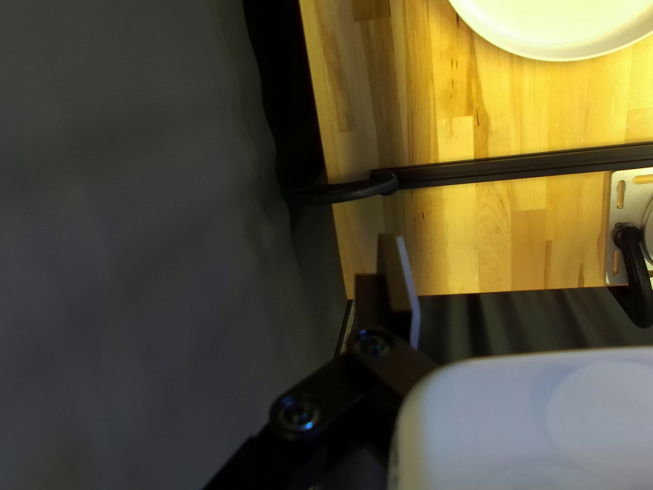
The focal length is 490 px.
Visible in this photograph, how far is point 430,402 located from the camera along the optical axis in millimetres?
72

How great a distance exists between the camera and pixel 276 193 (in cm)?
62.2

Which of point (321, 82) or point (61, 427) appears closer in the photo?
point (61, 427)

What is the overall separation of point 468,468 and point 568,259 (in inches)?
20.29

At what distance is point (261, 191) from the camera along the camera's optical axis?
582 millimetres

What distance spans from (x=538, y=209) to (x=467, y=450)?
0.48 m

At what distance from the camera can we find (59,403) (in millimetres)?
288

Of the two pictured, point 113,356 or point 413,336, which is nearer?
point 413,336

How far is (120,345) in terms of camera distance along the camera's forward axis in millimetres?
340

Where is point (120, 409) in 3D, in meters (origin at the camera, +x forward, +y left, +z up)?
(0.334, 0.142, -0.113)

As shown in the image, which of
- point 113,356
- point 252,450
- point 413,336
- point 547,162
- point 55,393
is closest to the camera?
point 252,450

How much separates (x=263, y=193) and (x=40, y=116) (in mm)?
305

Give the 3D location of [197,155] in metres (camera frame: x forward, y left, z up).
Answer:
(0.457, 0.121, 0.084)

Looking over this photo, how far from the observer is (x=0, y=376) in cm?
25.6

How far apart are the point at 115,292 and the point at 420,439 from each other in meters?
0.32

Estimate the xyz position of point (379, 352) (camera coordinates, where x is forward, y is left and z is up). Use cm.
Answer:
(9.9, -1.1, -2.2)

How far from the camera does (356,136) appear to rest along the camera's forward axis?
19.71 inches

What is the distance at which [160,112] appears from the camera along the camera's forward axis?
0.41 meters

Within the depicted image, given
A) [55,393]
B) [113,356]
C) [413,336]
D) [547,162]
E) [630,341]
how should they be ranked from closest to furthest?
[413,336] → [55,393] → [113,356] → [547,162] → [630,341]

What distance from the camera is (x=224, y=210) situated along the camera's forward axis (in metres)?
0.50

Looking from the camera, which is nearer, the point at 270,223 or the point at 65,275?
the point at 65,275

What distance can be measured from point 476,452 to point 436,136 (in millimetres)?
453

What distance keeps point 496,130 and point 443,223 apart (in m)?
0.11
